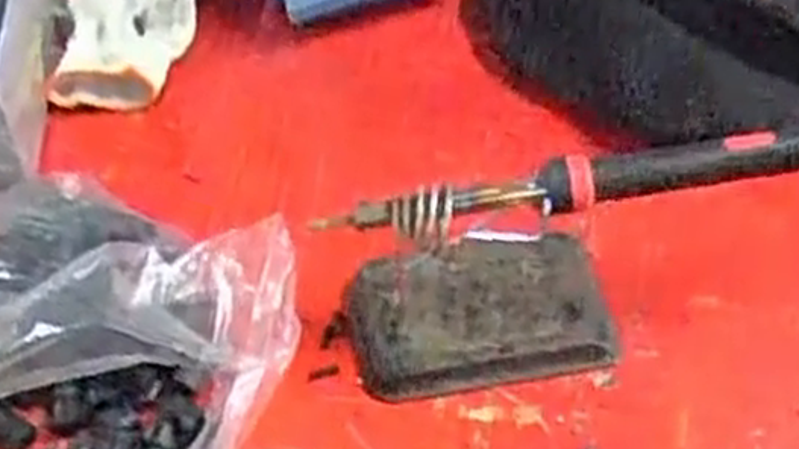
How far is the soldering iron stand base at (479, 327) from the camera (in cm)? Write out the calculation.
Endpoints: (344, 334), (602, 289)
Real size ~ 12.7 cm
Size in pixels = sqrt((602 - 344)**2 + (334 - 289)**2) = 262 px
Focal length ~ 1170 px
Distance = focal length * real size / size in pixels = 1170 * 12.7 / 262 = 56.7 cm
